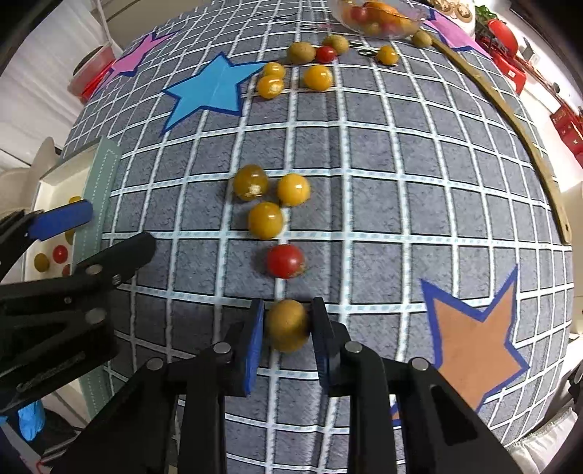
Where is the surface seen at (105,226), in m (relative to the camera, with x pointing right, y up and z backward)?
(-0.160, 0.019, -0.149)

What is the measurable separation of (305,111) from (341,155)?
46mm

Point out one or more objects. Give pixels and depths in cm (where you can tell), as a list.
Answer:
- small brown-green fruit (287, 325): 10.4 cm
- red tomato (285, 261): 11.6 cm
- orange star (470, 343)
- wooden strip (510, 120)

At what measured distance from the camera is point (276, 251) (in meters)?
0.119

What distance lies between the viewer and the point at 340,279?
4.64 inches

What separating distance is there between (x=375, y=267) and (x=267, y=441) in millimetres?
131

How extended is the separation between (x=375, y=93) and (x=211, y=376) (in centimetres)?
20.1

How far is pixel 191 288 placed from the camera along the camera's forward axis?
0.130 metres

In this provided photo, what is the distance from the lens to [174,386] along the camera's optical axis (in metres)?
0.062

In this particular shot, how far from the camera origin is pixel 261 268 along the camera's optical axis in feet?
0.411

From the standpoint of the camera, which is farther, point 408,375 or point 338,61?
point 338,61

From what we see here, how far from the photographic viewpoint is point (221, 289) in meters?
0.127

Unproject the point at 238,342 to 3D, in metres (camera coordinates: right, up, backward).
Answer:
(-0.019, -0.037, -0.083)

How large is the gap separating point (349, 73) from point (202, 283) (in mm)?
199

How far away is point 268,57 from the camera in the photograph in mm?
157

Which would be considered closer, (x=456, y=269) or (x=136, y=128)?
(x=456, y=269)

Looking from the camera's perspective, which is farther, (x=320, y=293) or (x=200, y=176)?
(x=200, y=176)

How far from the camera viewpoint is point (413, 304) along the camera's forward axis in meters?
0.109
